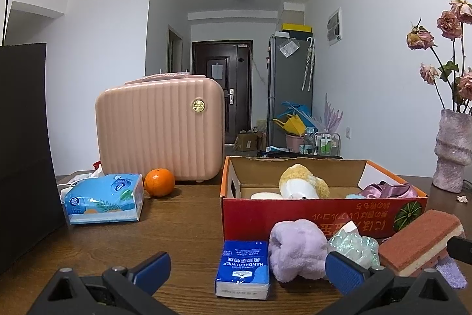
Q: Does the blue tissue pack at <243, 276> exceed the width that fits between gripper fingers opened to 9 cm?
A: No
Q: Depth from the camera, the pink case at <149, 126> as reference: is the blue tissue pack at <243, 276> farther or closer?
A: Closer
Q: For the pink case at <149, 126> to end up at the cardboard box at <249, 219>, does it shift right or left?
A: Right
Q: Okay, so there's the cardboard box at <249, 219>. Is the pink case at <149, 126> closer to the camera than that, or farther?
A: Farther
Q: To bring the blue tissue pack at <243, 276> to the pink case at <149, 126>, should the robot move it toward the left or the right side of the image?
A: Left
